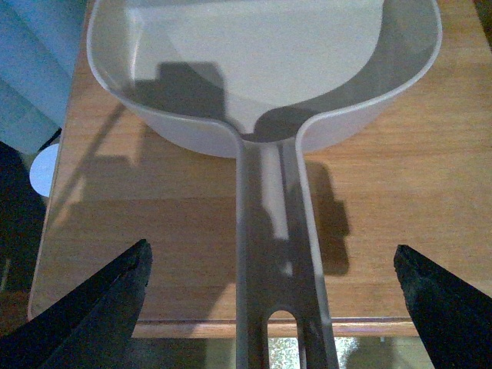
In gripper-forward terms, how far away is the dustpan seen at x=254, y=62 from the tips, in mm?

174

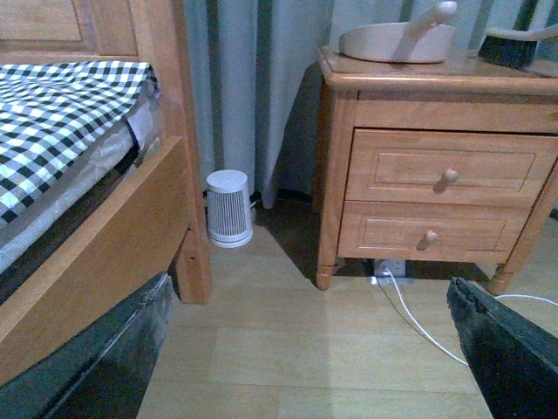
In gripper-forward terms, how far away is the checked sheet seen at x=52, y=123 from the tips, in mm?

250

